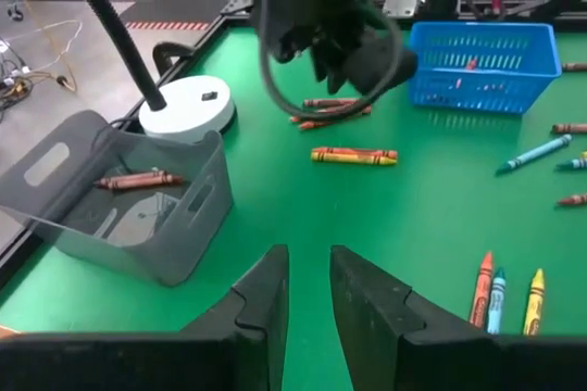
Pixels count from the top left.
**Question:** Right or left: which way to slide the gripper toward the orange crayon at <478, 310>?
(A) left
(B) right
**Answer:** (B)

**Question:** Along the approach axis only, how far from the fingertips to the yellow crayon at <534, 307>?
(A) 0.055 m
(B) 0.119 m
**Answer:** (B)

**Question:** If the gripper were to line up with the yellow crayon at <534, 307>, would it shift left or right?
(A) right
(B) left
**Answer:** (A)

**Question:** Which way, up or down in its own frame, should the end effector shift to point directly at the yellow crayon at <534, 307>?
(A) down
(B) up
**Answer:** (A)

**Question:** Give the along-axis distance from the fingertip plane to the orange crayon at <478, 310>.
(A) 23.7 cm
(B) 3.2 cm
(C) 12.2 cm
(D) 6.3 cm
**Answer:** (C)

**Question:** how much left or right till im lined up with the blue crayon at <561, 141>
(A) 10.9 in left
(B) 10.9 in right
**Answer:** (B)

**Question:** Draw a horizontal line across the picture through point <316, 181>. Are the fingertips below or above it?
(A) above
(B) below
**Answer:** (B)

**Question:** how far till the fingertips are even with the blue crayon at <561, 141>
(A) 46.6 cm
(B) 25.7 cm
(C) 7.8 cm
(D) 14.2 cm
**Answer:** (B)

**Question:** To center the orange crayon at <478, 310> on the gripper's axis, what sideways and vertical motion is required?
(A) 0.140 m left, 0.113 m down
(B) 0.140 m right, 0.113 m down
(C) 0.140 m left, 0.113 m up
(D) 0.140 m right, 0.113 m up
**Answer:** (B)

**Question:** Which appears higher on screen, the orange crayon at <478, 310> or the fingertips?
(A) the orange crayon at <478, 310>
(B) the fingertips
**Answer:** (B)

